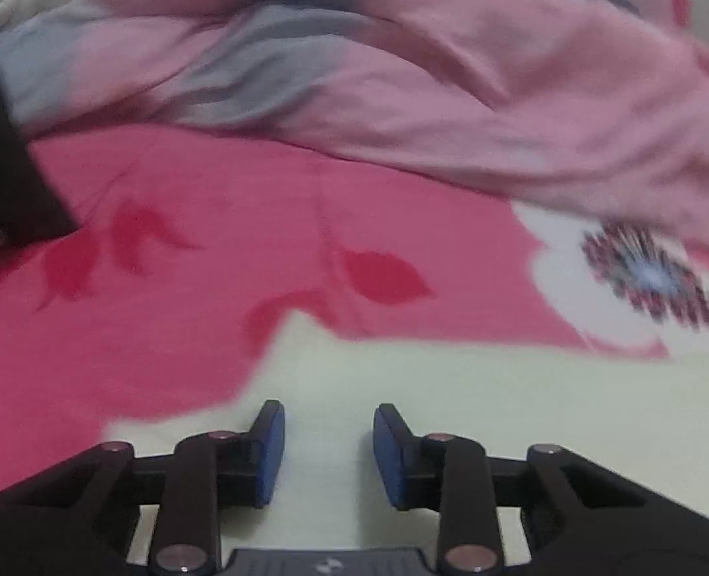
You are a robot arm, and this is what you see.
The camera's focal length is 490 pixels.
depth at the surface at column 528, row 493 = 8.9 cm.
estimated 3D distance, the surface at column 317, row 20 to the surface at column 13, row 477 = 41.6 cm.
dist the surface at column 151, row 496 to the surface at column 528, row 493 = 7.7 cm.
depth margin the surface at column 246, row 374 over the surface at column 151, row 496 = 11.7 cm.
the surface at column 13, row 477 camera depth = 13.6 cm.
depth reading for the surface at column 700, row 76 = 42.1 cm.
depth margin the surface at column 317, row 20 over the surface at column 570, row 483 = 31.1 cm.
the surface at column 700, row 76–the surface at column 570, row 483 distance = 56.4 cm.
